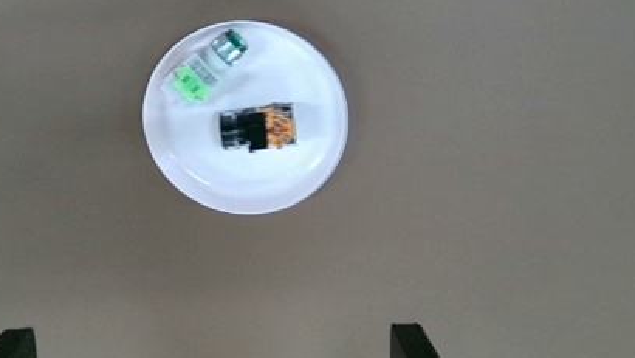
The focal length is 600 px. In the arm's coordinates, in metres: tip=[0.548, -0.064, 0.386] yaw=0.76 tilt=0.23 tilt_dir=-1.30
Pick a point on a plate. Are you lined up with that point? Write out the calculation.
Plate: at (282, 70)
Where the gripper would land: (283, 49)
Offset right in the picture ~ 0.000 m
Offset up in the picture ~ -0.019 m
Picture right, in the arm's axes = (cos(yaw), sin(yaw)) = (cos(0.76), sin(0.76)) = (0.725, 0.689)
Picture up, in the arm's axes = (-sin(yaw), cos(yaw)) = (-0.689, 0.725)
Move = offset right * picture right + offset up * picture up = 0.000 * (0.725, 0.689) + (-0.019) * (-0.689, 0.725) = (0.013, -0.014) m
New position = tip + move = (0.548, -0.064) + (0.013, -0.014) = (0.561, -0.078) m
Length of the move = sqrt(0.013**2 + (-0.014)**2) = 0.019 m
Lined up (within 0.02 m)? 0.019 < 0.02, so yes
